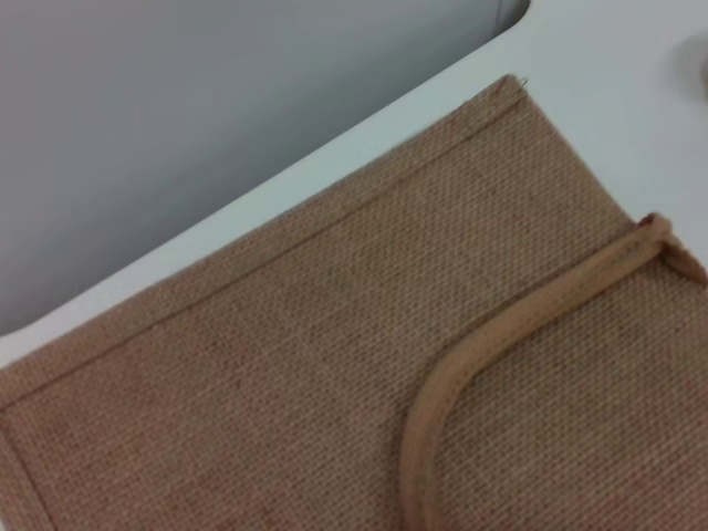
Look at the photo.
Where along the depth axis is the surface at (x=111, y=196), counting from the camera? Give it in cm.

approximately 31.0 cm

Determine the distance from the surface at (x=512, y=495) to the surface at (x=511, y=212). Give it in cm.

approximately 11.3 cm

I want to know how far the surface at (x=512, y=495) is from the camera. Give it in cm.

approximately 23.2 cm

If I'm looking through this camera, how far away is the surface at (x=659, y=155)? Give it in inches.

approximately 12.3 in

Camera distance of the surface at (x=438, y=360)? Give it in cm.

approximately 25.3 cm

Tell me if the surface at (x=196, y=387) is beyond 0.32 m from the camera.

no

